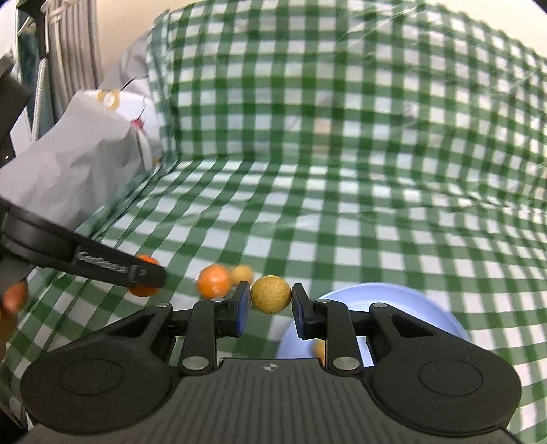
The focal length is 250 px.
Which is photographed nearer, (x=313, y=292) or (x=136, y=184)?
(x=313, y=292)

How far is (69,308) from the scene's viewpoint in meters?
0.246

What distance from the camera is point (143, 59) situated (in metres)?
0.466

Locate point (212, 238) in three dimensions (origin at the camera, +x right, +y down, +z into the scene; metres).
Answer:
(-0.087, 0.014, 0.367)

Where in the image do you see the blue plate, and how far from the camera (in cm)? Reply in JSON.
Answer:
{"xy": [403, 295], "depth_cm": 24.8}

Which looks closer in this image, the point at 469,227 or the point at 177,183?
the point at 469,227

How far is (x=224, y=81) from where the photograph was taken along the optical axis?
47.7 cm

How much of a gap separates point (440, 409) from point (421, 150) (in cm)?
55.1

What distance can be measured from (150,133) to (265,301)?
509 millimetres

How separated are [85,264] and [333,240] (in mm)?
311

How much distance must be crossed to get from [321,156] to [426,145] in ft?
0.771

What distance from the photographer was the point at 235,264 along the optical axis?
0.332 m

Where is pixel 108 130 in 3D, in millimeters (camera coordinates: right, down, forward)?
(-308, -186, 383)

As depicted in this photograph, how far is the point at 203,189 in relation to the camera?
18.56 inches

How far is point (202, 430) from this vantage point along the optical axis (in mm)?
35

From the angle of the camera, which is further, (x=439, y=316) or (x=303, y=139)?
(x=303, y=139)

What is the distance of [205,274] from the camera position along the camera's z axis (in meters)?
0.277

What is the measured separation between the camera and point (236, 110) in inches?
19.97
